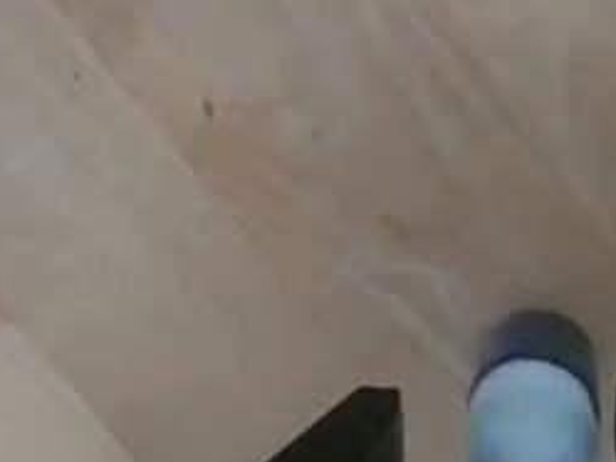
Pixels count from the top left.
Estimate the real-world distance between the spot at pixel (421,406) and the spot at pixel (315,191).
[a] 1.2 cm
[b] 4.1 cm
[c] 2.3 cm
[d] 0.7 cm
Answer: [b]
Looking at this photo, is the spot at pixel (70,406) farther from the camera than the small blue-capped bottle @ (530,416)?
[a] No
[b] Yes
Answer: [b]
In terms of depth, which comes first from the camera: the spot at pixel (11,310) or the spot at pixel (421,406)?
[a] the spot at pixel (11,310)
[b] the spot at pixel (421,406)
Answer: [b]
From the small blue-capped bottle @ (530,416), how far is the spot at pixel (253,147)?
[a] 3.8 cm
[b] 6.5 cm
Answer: [b]
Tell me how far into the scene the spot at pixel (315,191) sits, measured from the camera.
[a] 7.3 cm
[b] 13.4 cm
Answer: [b]
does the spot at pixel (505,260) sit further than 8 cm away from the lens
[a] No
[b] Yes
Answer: [b]
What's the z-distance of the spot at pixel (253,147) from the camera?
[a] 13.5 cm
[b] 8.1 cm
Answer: [a]
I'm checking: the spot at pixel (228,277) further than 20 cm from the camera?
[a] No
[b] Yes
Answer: [a]
